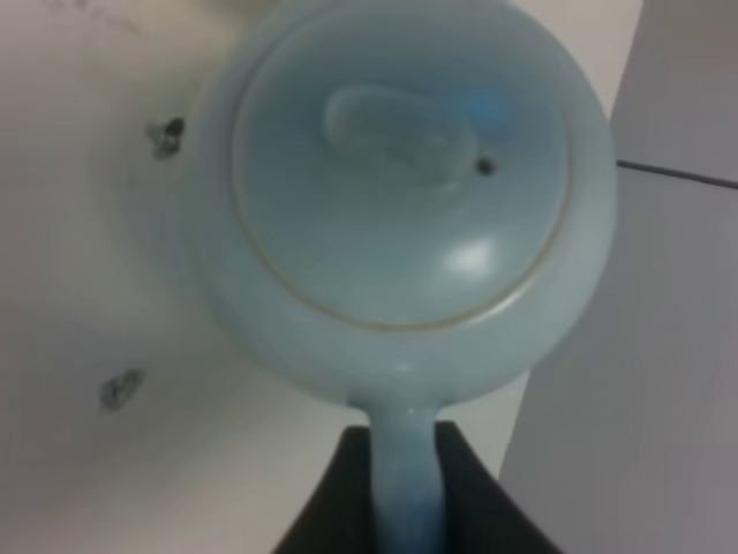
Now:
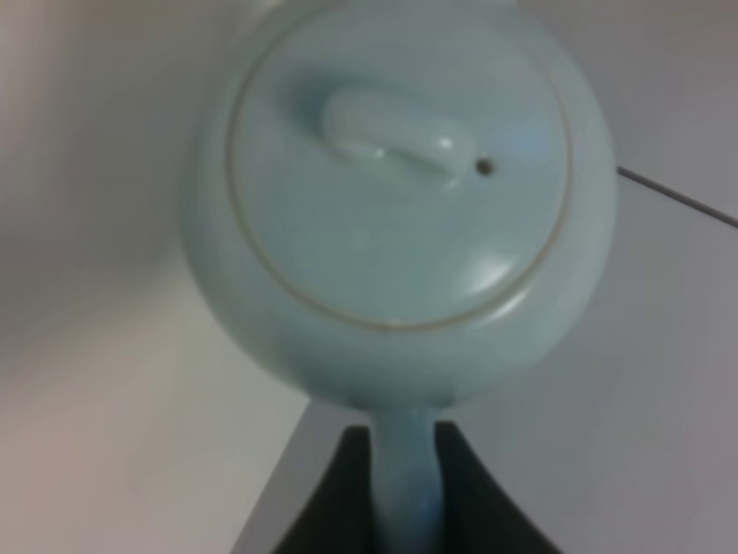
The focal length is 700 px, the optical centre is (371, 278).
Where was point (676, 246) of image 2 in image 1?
out of view
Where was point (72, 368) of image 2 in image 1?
[268, 475]
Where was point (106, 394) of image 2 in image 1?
[300, 494]
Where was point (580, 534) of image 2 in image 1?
out of view
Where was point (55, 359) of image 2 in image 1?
[254, 469]
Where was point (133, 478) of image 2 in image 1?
out of view
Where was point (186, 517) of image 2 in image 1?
out of view
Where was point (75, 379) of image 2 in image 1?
[272, 484]
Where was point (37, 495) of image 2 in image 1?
out of view
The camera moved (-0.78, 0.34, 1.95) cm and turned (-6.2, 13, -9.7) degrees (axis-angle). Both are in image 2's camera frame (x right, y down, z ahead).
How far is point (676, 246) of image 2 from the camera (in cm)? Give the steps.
In image 1: out of view, so can't triangulate
Depth by eye ≈ 38.8 cm
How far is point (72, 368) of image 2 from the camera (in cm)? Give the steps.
In image 1: (268, 475)
Lens distortion: small
Corrected for the turn = (268, 475) rotated by (6.2, -13, 9.7) degrees = (75, 371)
Parallax in x = 75 - 72 = 3 px, too small to triangulate
Depth by eye ≈ 20.5 cm
